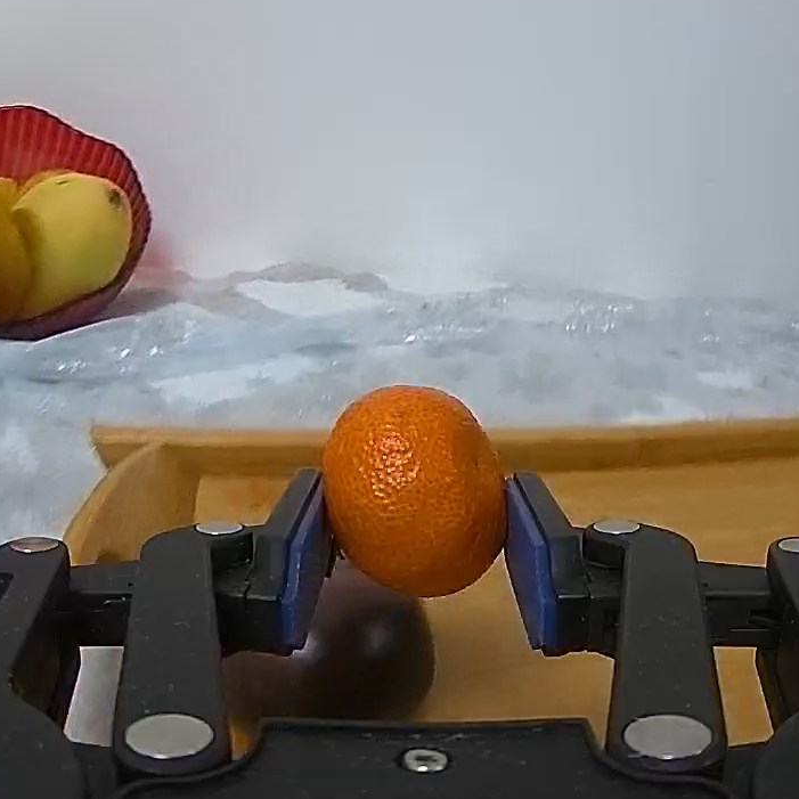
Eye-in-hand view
**If a marble started at the wooden tray @ [734, 483] and rolled straight toward the left edge of the photo, would it cross the photo's centre line?**
yes

**To tow the red bowl @ [6, 139] closer to the centre of the photo, which side of it should the rope be tied to, right or left?**
right

**Which edge of the photo, right or left, is the red bowl @ [6, 139] nearer to?**
left

**A vertical line starts at the photo's centre and slides sideways. To reach a side edge without ever crossing the wooden tray @ [734, 483], which way should it slide, right or left?**
left

